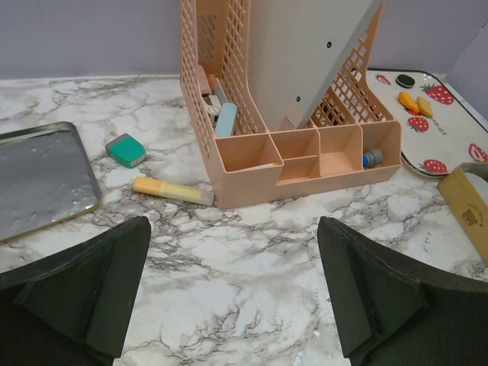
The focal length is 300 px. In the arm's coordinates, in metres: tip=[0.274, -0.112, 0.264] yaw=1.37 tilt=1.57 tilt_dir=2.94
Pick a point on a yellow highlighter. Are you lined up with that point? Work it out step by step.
Yellow highlighter: pixel (155, 187)
Spot straight below the gripper: (204, 341)
Gap right in the picture ≈ -0.090 m
Gap up in the picture ≈ 0.197 m
Picture right, in the arm's axes = (cos(yaw), sin(yaw)) = (cos(1.37), sin(1.37)) = (0.199, 0.980)
Picture up, in the arm's axes = (-sin(yaw), cos(yaw)) = (-0.980, 0.199)
Move = gap right × picture right + gap up × picture up = -0.090 × (0.199, 0.980) + 0.197 × (-0.980, 0.199) = (-0.211, -0.049) m
Target = tip + move = (0.274, -0.112) + (-0.211, -0.049) = (0.063, -0.161) m
Length of the move = √((-0.211)² + (-0.049)²) = 0.217 m
Lined up (within 0.02 m)? 0.217 ≥ 0.02, so no
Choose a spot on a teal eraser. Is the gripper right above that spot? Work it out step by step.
Teal eraser: pixel (126, 150)
Spot straight below the gripper: (204, 341)
Gap right in the picture ≈ -0.146 m
Gap up in the picture ≈ 0.259 m
Picture right, in the arm's axes = (cos(yaw), sin(yaw)) = (cos(1.37), sin(1.37)) = (0.199, 0.980)
Picture up, in the arm's axes = (-sin(yaw), cos(yaw)) = (-0.980, 0.199)
Move = gap right × picture right + gap up × picture up = -0.146 × (0.199, 0.980) + 0.259 × (-0.980, 0.199) = (-0.283, -0.092) m
Target = tip + move = (0.274, -0.112) + (-0.283, -0.092) = (-0.009, -0.204) m
Length of the move = √((-0.283)² + (-0.092)²) = 0.298 m
Lined up (within 0.02 m)? 0.298 ≥ 0.02, so no
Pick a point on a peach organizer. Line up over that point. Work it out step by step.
Peach organizer: pixel (317, 158)
Spot straight below the gripper: (204, 341)
Gap right in the picture ≈ 0.149 m
Gap up in the picture ≈ 0.251 m
Picture right, in the arm's axes = (cos(yaw), sin(yaw)) = (cos(1.37), sin(1.37)) = (0.199, 0.980)
Picture up, in the arm's axes = (-sin(yaw), cos(yaw)) = (-0.980, 0.199)
Move = gap right × picture right + gap up × picture up = 0.149 × (0.199, 0.980) + 0.251 × (-0.980, 0.199) = (-0.216, 0.196) m
Target = tip + move = (0.274, -0.112) + (-0.216, 0.196) = (0.058, 0.084) m
Length of the move = √((-0.216)² + 0.196²) = 0.292 m
Lined up before the move (within 0.02 m)? 0.292 ≥ 0.02, so no
